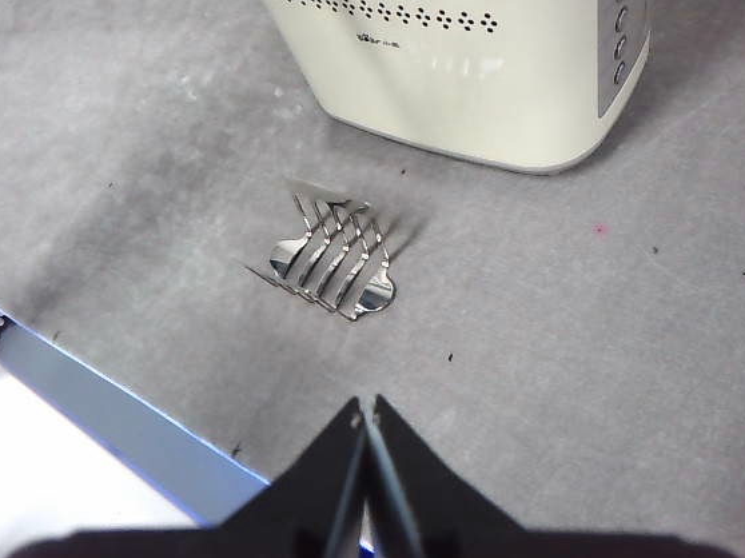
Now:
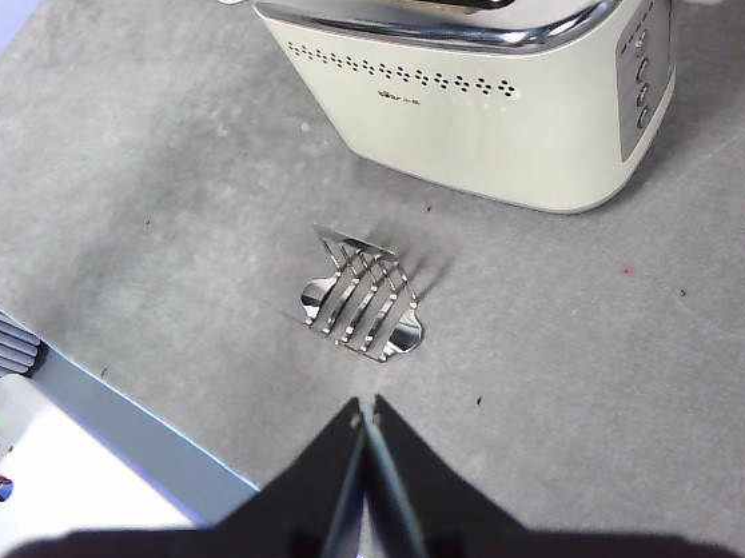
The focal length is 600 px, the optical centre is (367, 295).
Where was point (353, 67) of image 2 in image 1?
[332, 7]
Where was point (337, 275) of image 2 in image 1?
[307, 236]
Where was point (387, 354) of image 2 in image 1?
[358, 312]
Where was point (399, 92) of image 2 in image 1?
[379, 34]
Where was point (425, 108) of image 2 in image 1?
[404, 52]
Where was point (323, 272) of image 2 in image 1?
[293, 234]
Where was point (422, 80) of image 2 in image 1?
[403, 18]
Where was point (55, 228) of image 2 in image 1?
[10, 192]
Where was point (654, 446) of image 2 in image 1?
[626, 397]
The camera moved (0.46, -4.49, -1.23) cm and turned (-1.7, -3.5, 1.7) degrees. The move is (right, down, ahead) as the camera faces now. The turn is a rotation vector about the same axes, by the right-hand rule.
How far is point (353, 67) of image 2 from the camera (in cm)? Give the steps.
Match in image 1: (332, 7)
Lens distortion: small
Without the rotation = (332, 7) rotated by (1.7, 3.5, -1.7) degrees = (360, -14)
Disparity in y = -14 - 67 = -81 px
Pixels from centre = -14 - 295 = -309 px
Depth = (focal length * move down - pixels from centre * move ahead) / disparity = (600 * (-4.49) - (-309) * (-1.23)) / (-81) = (-2694 - 380.07) / (-81) = -3074.07 / (-81) = 38.0 cm
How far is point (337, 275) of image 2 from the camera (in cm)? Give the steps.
Match in image 1: (307, 236)
Lens distortion: small
Without the rotation = (307, 236) rotated by (1.7, 3.5, -1.7) degrees = (342, 220)
Disparity in y = 220 - 275 = -55 px
Pixels from centre = 220 - 295 = -75 px
Depth = (focal length * move down - pixels from centre * move ahead) / disparity = (600 * (-4.49) - (-75) * (-1.23)) / (-55) = (-2694 - 92.25) / (-55) = -2786.25 / (-55) = 50.7 cm
